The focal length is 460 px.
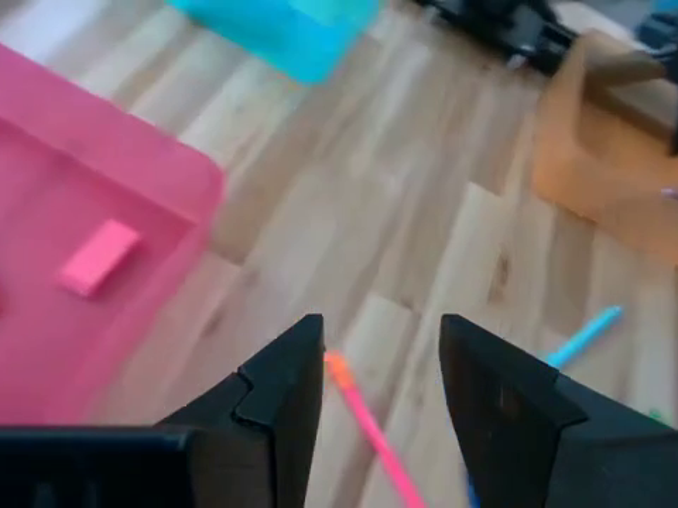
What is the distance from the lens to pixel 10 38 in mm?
343

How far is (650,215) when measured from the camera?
38.9cm

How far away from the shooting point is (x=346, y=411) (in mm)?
291

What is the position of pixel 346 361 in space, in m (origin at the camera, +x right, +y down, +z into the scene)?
(0.005, 0.072, 0.305)

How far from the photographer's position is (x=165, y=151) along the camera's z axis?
0.282 meters

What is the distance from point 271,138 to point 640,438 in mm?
352

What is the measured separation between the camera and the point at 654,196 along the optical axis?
1.216ft

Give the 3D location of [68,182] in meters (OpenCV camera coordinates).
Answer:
(-0.181, -0.048, 0.308)

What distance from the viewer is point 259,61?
402 millimetres

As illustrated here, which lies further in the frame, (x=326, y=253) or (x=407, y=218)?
(x=407, y=218)

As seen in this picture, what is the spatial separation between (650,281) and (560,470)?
1.427 feet

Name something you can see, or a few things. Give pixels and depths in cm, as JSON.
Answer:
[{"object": "pink eraser", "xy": [100, 257], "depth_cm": 28.5}]

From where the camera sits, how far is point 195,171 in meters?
0.283

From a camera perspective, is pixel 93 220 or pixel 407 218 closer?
pixel 93 220

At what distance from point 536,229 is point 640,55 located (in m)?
0.234

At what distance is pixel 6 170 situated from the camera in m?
0.300

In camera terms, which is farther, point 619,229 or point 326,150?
point 619,229

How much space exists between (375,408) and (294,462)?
23.7cm
